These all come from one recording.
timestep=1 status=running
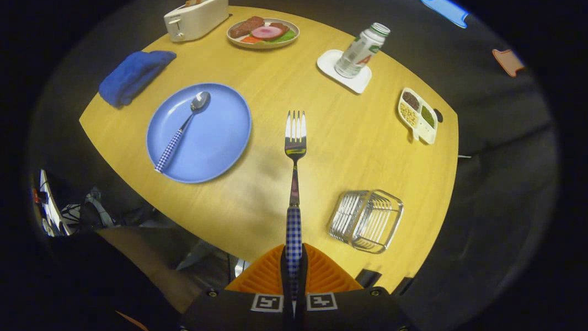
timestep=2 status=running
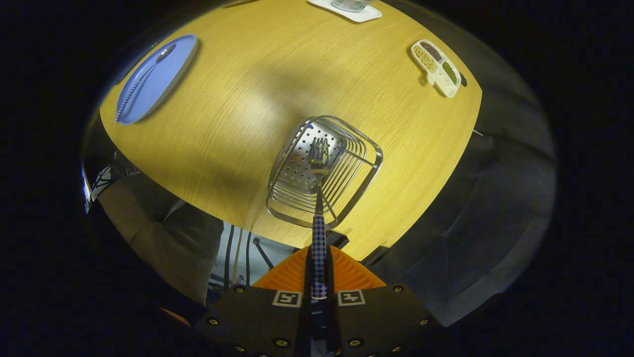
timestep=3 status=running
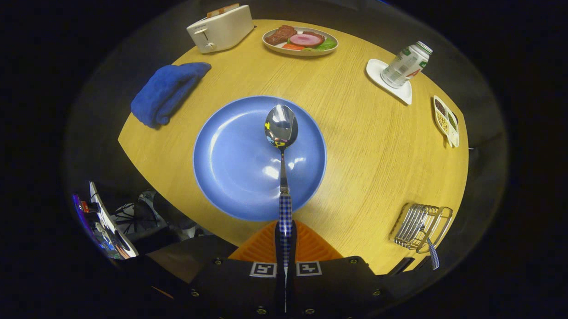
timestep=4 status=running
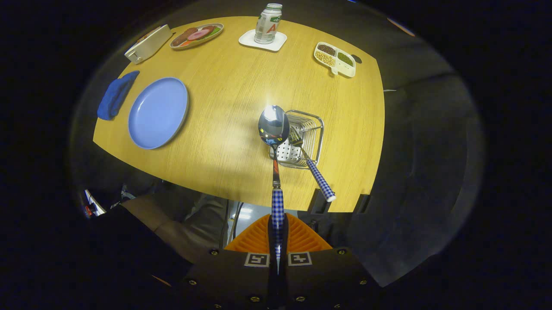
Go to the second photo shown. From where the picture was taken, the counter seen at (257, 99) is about 17.1 centimetres away.
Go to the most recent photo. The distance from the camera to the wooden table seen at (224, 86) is 27.7 centimetres.
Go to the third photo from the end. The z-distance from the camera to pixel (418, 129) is 23.4 centimetres.
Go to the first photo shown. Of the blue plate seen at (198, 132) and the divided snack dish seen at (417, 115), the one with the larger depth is the divided snack dish.
